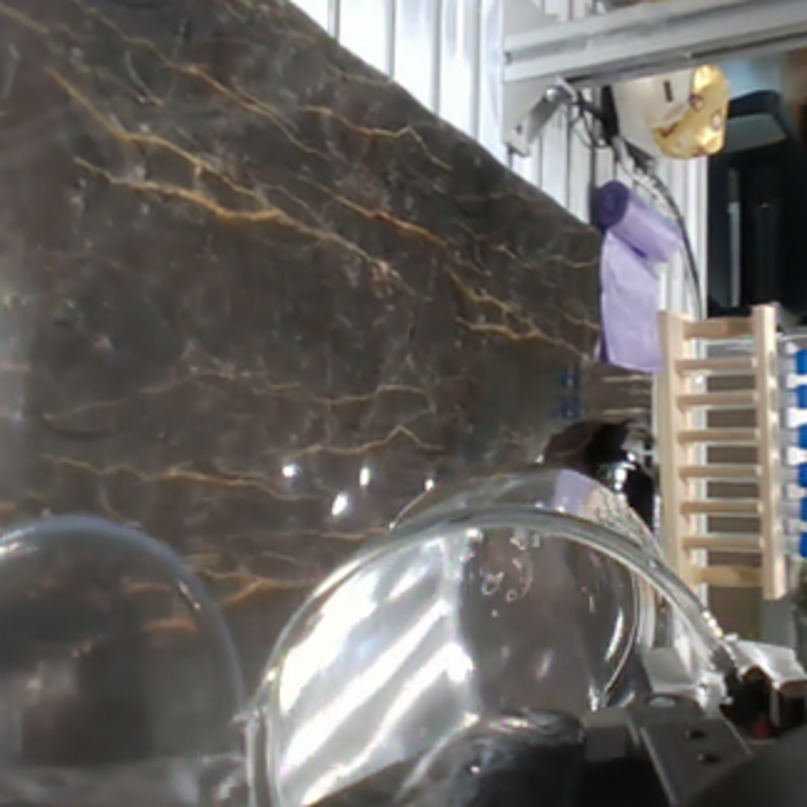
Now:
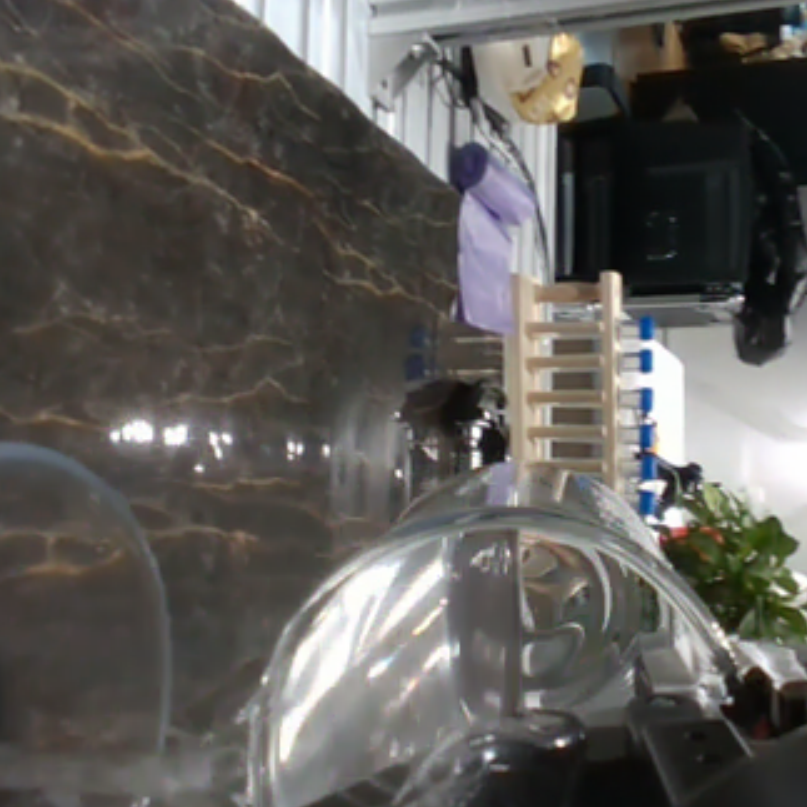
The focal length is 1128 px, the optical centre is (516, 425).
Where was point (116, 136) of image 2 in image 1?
[243, 198]
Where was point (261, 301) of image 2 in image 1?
[391, 350]
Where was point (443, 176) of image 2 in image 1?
[583, 216]
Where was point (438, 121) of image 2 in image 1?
[577, 162]
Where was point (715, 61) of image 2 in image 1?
out of view
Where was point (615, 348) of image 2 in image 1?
[770, 384]
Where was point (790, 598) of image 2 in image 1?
out of view
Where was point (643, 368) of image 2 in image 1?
[801, 404]
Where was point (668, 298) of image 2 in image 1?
out of view
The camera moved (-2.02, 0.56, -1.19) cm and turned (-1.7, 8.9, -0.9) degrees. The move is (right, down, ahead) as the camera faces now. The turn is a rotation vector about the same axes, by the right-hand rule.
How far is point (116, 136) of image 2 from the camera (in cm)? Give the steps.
Same point in image 1: (243, 198)
Lens distortion: small
With the camera's turn undone = (243, 198) rotated by (1.7, -8.9, 0.9) degrees = (50, 144)
Shift in x = 50 - 116 = -66 px
Pixels from centre = 50 - 516 = -466 px
Depth = (focal length · move right - pixels from centre · move ahead) / shift = (1128 · (-2.02) - (-466) · (-1.19)) / (-66) = (-2278.56 - 554.54) / (-66) = -2833.1 / (-66) = 42.9 cm
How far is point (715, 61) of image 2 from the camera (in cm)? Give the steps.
Same point in image 1: out of view, so can't triangulate
Depth by eye ≈ 494.4 cm
